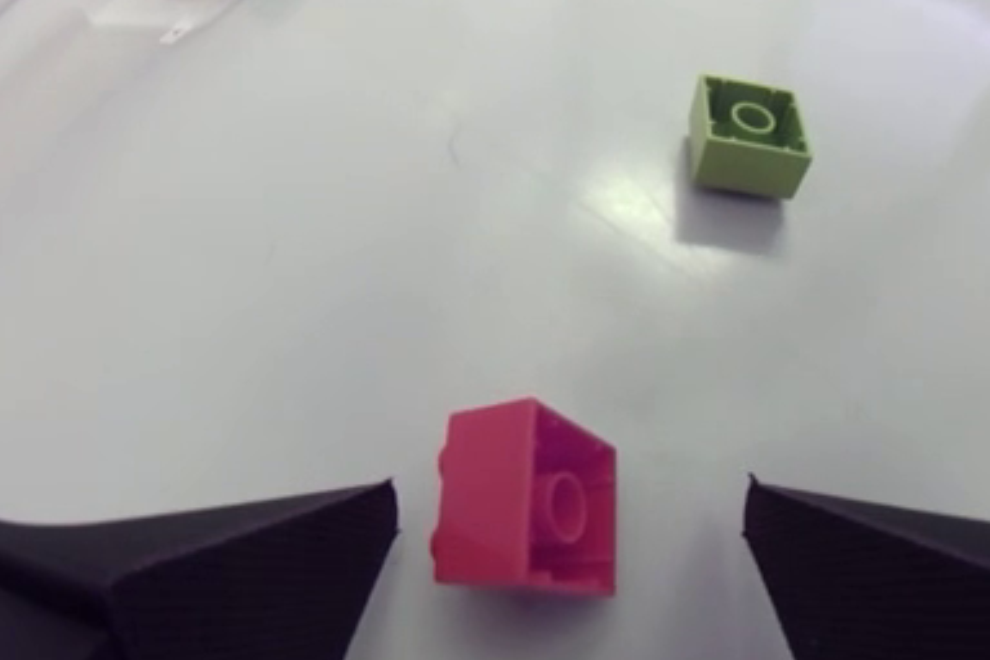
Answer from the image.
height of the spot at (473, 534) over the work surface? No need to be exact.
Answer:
It's 3 centimeters up.
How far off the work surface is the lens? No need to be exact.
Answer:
It's 13 centimeters up.
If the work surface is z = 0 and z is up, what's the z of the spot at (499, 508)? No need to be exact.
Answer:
It's 3 centimeters up.
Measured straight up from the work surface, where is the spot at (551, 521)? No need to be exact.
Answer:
It's 3 centimeters up.
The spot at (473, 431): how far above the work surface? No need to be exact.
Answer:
Its height is 3 centimeters.
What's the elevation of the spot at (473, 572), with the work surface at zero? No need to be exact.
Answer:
It's 3 centimeters up.
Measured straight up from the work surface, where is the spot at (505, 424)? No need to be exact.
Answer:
It's 4 centimeters up.
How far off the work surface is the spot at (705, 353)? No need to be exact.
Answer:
It's 0 centimeters up.
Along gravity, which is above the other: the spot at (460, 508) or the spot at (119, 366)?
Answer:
It's the spot at (460, 508).
